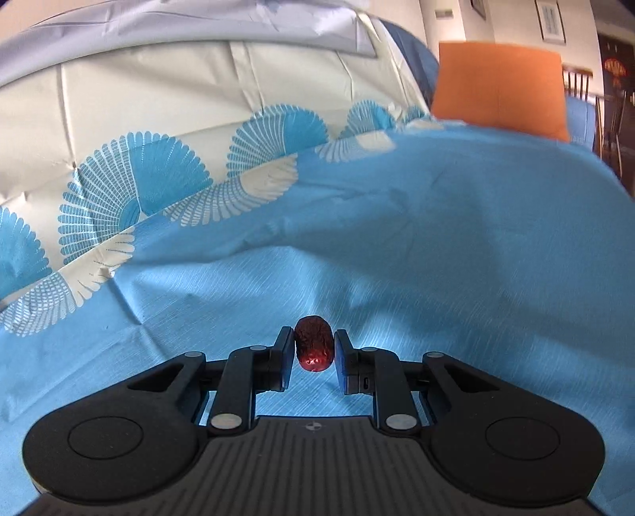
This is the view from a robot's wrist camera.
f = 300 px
Is point (x=141, y=358) set back farther from the camera than point (x=563, y=197)?
No
What's the length of the vector from point (x=303, y=274) to point (x=111, y=323)? Measure in millimetres.
180
Camera distance of point (x=111, y=323)? Measure in millimetres.
217
What's the depth to point (x=303, y=274)? Measure in millimetres.
221
